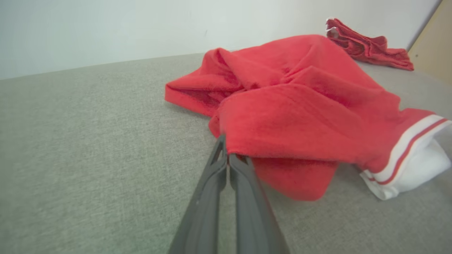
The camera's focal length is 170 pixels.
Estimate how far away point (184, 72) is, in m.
0.252
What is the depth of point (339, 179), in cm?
14.8
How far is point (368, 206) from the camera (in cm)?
13.6
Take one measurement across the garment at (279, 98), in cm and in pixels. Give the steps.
Real size ≈ 19.7 cm
Endpoints: (209, 51), (398, 179)
Apparent size = √((398 - 209)² + (179 - 51)²) = 228 px
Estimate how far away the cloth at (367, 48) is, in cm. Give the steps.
Real size ≈ 4.9 cm
Endpoints: (363, 61), (372, 37)
Apparent size = √((372 - 363)² + (61 - 37)²) = 26 px
Distance = focal length · real size / apparent size = 170 · 4.9 / 26 = 32.0 cm
